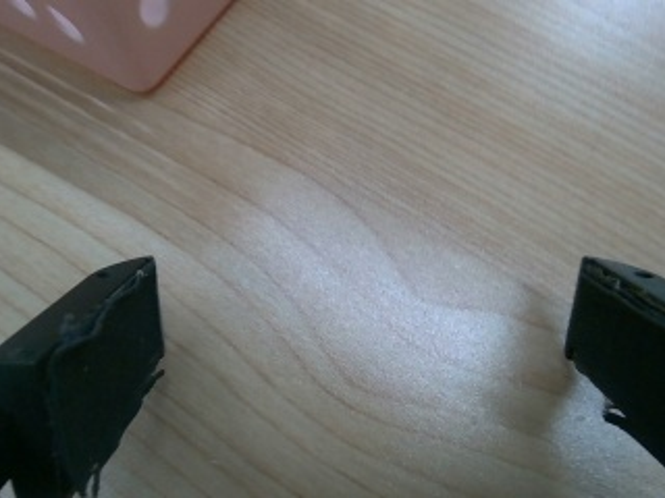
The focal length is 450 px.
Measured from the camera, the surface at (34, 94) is 0.123 meters away.
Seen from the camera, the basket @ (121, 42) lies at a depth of 0.104 meters.
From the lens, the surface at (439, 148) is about 0.119 meters away.
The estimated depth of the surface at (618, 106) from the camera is 0.123 meters.
